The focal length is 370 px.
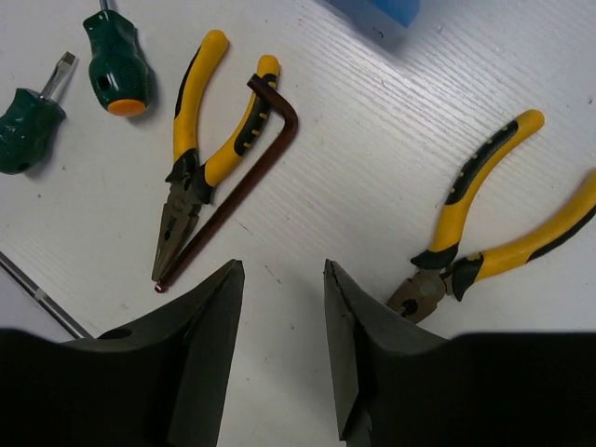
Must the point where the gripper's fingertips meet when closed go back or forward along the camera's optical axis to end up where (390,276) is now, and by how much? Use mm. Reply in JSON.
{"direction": "forward", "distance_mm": 66}

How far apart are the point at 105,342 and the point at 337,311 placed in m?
0.059

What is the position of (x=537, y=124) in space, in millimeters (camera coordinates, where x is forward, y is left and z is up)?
(172, -114, 50)

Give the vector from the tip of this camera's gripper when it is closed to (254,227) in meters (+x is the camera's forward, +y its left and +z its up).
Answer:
(0.085, 0.022, 0.017)

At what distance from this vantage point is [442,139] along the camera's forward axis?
196 millimetres

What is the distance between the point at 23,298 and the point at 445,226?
330mm

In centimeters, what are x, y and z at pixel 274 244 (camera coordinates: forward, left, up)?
(23.3, 1.5, -1.0)

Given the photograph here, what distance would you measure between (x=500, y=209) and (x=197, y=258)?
188mm

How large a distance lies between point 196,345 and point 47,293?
0.280m

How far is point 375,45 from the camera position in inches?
7.79

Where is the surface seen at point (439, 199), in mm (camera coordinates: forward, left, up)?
(202, -78, 16)

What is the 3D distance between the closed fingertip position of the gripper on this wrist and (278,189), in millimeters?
87

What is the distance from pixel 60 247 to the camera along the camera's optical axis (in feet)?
0.928

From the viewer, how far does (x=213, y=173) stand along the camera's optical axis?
223 mm

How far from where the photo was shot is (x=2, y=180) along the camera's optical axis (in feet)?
0.947

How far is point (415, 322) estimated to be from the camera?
0.682 ft

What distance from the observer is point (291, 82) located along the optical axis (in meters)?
0.213

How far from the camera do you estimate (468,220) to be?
0.653ft

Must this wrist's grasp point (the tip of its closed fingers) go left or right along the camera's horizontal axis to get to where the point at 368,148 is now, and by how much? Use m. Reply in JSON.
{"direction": "right", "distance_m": 0.046}

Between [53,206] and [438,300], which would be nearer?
[438,300]

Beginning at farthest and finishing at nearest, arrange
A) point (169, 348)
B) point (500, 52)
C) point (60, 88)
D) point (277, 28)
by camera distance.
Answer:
point (60, 88), point (277, 28), point (500, 52), point (169, 348)

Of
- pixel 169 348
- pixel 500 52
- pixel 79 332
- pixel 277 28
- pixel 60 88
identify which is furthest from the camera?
pixel 79 332

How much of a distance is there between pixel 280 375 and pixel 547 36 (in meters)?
0.245

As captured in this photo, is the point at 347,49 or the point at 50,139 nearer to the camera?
the point at 347,49

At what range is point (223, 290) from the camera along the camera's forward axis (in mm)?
113

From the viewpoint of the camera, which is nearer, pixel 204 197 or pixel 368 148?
pixel 368 148

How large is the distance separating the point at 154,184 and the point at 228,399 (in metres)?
0.162
